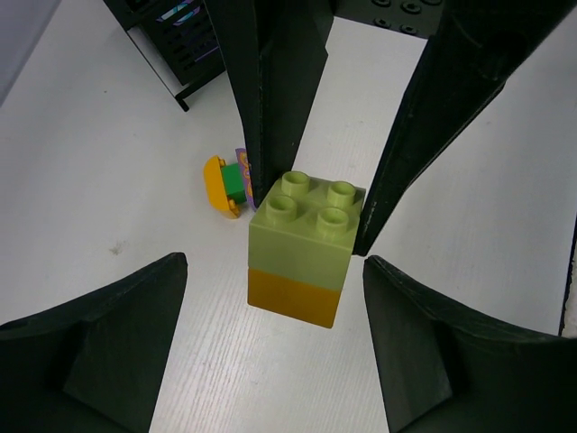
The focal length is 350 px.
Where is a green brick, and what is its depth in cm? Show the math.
Pixel: (303, 227)
Endpoints: (255, 215), (353, 239)
Size in pixels = sqrt((353 - 255)**2 + (239 - 215)**2) = 101 px
Actual size ~ 3.0 cm
Distance = focal length * actual size / size in pixels = 350 * 3.0 / 101 = 10.4 cm
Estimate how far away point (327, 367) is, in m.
0.326
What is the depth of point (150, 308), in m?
0.111
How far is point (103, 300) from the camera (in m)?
0.093
